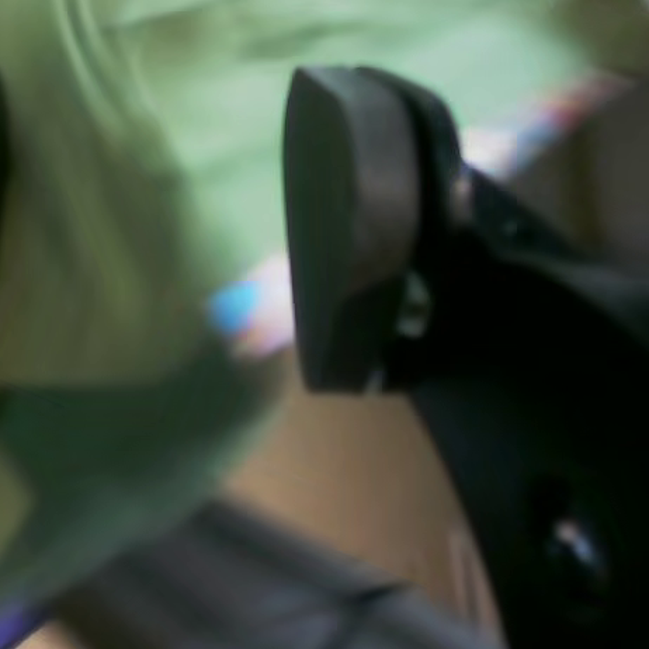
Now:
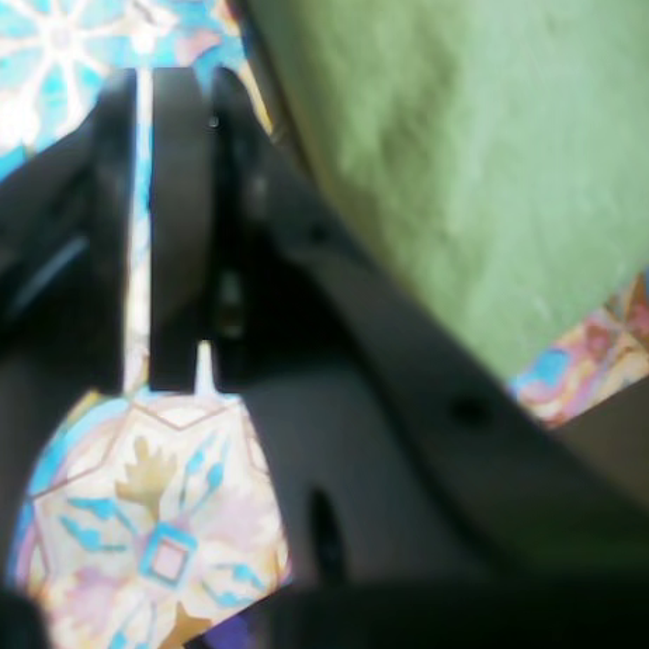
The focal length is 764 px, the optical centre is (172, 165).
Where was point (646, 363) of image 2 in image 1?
hidden
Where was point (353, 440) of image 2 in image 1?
on the gripper
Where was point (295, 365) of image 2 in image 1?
on the gripper
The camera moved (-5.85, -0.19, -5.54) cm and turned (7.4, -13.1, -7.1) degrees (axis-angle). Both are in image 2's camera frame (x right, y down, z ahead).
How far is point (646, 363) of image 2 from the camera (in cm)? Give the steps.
Same point in image 1: hidden, so can't triangulate
Depth ≈ 28.2 cm
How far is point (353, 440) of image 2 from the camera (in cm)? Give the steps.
Same point in image 1: it moves with the camera, so can't triangulate
Depth ≈ 7.1 cm
